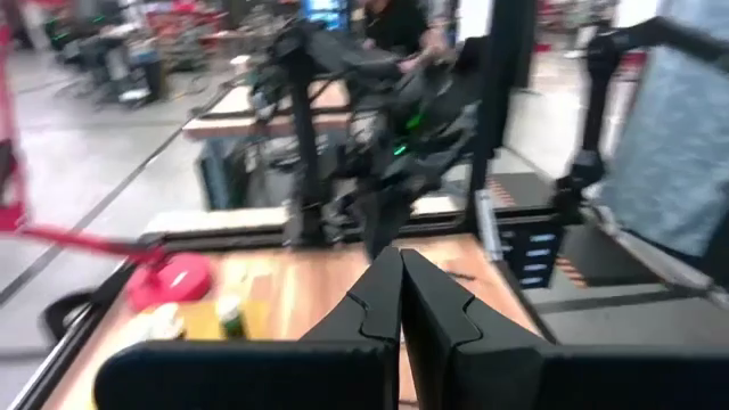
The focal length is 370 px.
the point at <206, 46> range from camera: 5.46 m
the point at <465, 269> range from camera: 0.74 m
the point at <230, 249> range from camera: 0.80 m
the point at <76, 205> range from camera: 2.72 m
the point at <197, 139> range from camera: 1.69 m
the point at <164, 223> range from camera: 0.88 m
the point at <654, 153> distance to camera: 2.01 m
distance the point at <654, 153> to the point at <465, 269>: 1.93 m
